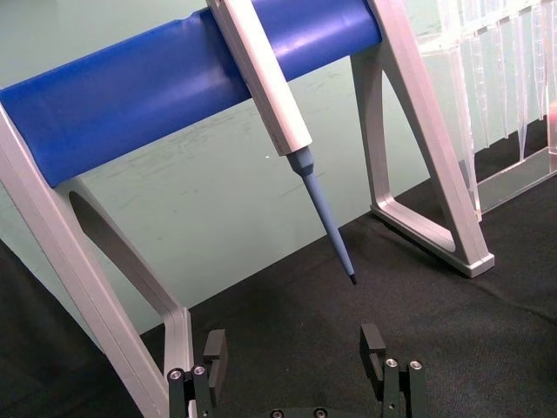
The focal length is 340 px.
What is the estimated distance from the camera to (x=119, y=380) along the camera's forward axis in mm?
362

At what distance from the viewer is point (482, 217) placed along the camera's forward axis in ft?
1.149

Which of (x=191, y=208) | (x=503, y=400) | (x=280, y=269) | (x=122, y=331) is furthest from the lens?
(x=191, y=208)

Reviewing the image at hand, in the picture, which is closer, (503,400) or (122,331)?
(503,400)

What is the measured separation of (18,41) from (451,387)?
688mm

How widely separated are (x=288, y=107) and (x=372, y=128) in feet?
0.568

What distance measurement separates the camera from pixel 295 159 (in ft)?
0.782

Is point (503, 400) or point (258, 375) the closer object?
point (503, 400)

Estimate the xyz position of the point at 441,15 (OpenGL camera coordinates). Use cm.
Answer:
(13.6, 15.9, -28.6)

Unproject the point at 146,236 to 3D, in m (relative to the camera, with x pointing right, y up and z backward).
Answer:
(-0.259, -0.063, -0.664)

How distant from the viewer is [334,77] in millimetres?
685

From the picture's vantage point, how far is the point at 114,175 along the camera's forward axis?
61.2cm

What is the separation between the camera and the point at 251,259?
0.758m

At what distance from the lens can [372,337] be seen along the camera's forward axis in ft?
0.510

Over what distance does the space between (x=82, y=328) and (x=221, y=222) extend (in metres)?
0.334

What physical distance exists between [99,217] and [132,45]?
14.3 cm

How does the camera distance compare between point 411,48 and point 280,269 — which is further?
point 280,269

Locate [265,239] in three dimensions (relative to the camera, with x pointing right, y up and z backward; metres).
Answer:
(-0.031, -0.079, -0.755)

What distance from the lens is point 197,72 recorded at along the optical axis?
23.6cm

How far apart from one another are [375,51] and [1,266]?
24.94 inches

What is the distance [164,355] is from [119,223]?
1.184ft

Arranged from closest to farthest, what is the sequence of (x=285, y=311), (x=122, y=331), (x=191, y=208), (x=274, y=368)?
(x=122, y=331) < (x=274, y=368) < (x=285, y=311) < (x=191, y=208)

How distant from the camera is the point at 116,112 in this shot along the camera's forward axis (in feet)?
0.759
